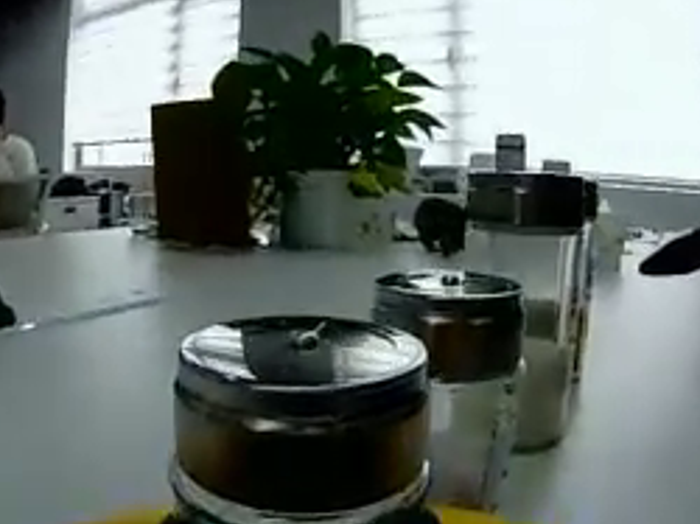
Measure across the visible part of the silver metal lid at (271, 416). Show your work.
True size ≈ 3.9 cm
Opposite edges: (177, 416), (427, 416)
Apparent size = 427 - 177 = 250 px
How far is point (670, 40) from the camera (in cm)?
193.2
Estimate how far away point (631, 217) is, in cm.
210.0
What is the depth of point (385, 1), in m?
2.609
